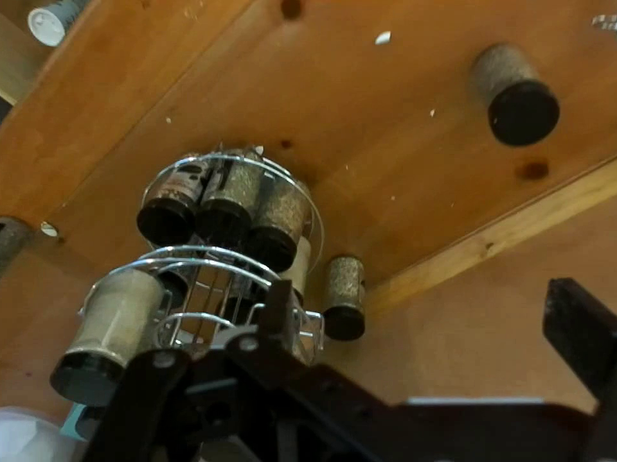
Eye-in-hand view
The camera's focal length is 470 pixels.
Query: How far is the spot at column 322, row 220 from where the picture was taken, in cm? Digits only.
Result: 50.4
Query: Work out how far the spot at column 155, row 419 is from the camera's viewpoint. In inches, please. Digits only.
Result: 3.6
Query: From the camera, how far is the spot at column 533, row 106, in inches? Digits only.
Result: 12.0
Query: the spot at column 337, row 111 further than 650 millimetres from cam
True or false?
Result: False.
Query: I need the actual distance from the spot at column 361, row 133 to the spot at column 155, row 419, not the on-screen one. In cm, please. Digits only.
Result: 37.1
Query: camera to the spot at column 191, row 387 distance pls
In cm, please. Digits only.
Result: 10.8
